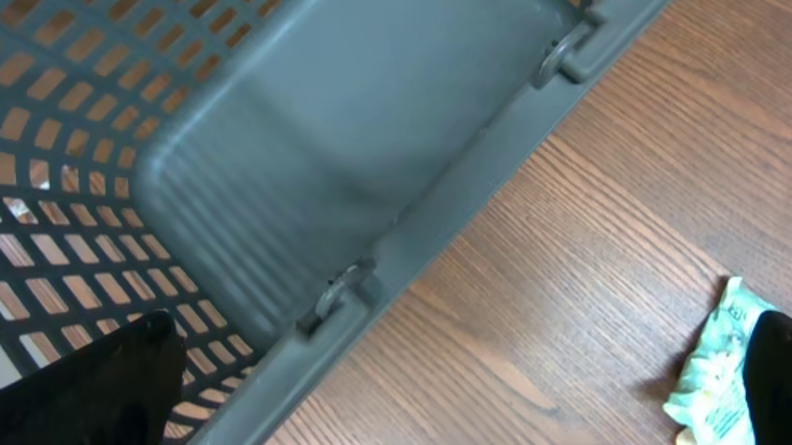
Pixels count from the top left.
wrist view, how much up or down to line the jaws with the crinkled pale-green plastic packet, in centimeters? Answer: You need 22.6 centimeters down.
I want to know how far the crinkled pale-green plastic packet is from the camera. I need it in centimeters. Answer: 34.4 centimeters from the camera.
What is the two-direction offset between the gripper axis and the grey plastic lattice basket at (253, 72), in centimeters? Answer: Aligning the claw with the grey plastic lattice basket at (253, 72) in the gripper's own frame takes 16.1 centimeters left and 5.7 centimeters down.
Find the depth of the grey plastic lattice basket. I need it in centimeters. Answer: Looks like 44.8 centimeters.
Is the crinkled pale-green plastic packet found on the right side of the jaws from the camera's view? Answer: yes
